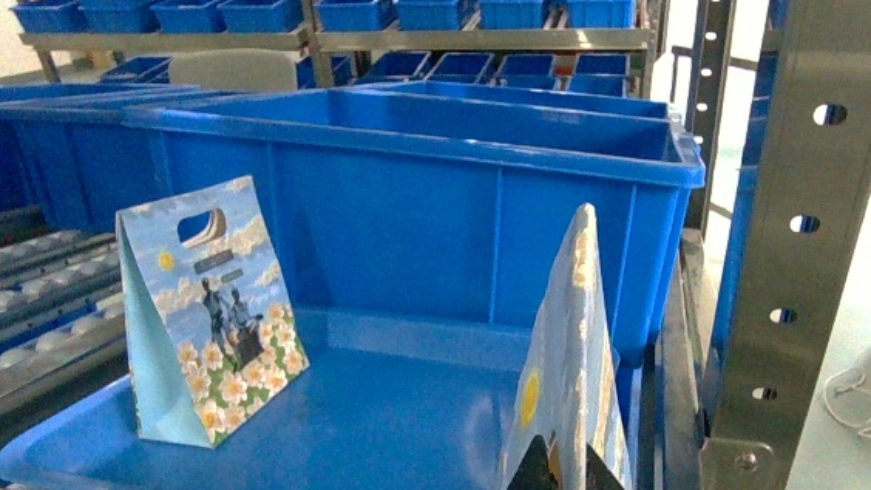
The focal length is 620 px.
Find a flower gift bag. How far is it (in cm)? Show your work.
Pixel: (213, 345)
Endpoints: (168, 197), (233, 431)
Size in the image = √((233 - 168)² + (431 - 197)²) = 243 px
Real size ≈ 15.3 cm
Depth = focal length × real size / size in the image = 620 × 15.3 / 243 = 39.0 cm
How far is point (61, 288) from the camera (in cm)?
69.6
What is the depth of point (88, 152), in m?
0.811
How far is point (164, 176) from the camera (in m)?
0.530
